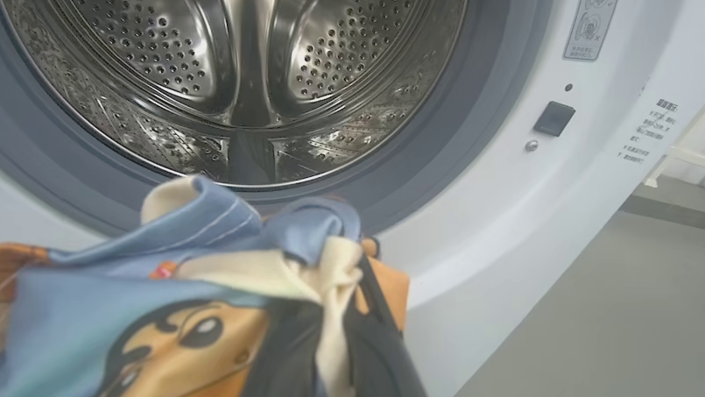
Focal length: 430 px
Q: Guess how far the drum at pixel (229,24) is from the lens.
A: 21.2 inches.
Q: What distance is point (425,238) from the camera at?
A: 12.8 inches.
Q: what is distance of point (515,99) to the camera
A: Depth: 10.9 inches.
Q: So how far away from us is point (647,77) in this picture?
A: That's 10.3 inches.
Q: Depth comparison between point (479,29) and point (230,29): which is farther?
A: Farther: point (230,29)
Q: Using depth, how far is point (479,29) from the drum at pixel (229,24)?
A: Roughly 14.5 inches in a straight line.
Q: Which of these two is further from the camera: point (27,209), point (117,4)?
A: Point (117,4), it's more distant.
